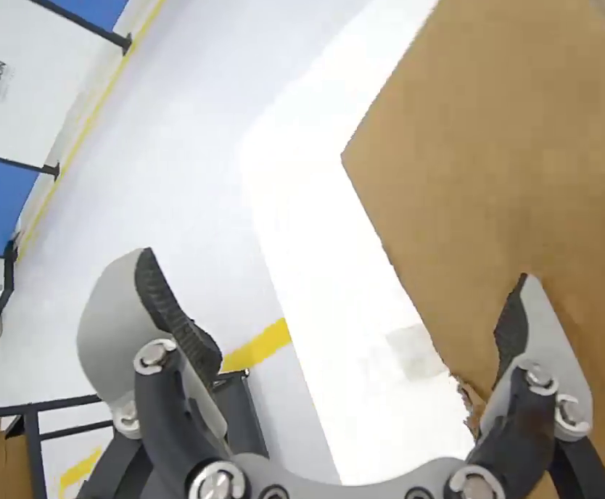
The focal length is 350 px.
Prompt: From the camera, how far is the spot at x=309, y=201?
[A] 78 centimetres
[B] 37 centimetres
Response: B

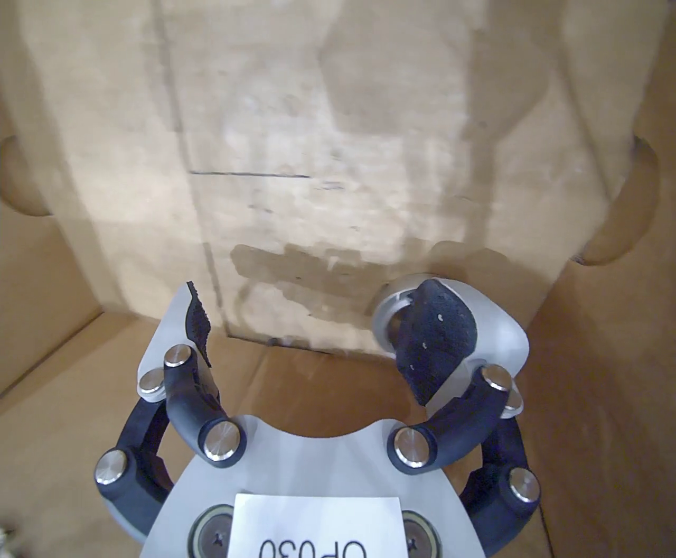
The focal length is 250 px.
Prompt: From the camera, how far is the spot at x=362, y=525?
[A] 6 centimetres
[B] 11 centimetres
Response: A

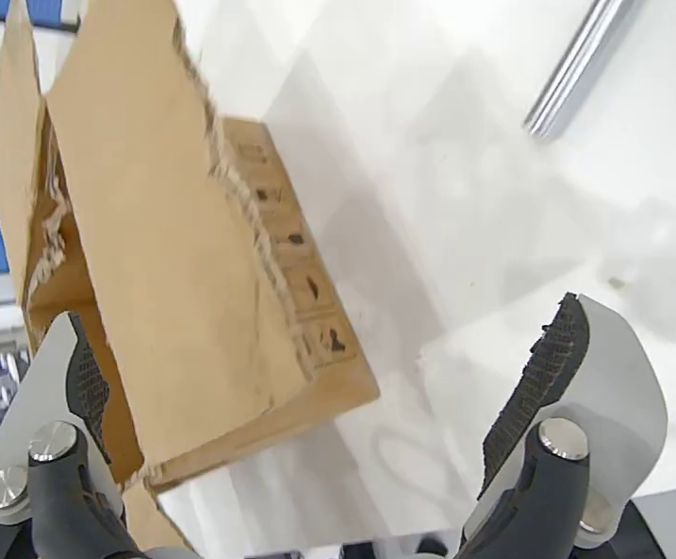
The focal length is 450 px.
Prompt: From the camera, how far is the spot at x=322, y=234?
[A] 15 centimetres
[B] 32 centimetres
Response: B

